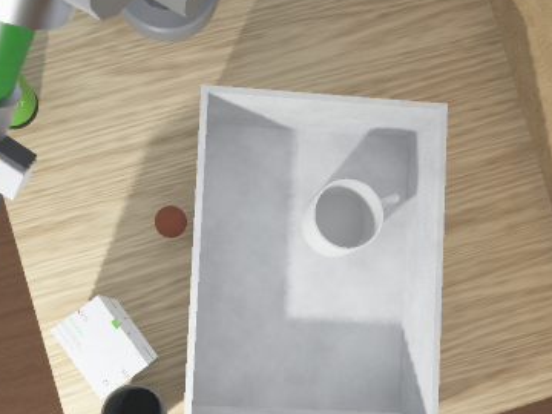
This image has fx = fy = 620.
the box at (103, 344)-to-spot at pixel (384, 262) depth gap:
22 centimetres
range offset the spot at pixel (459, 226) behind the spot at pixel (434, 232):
13 centimetres
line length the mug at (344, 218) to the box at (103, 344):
38 centimetres
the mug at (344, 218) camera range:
86 centimetres
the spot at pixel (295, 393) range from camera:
81 centimetres
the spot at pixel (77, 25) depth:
87 centimetres
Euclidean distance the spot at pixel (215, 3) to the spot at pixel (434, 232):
43 centimetres
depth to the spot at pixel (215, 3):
87 centimetres
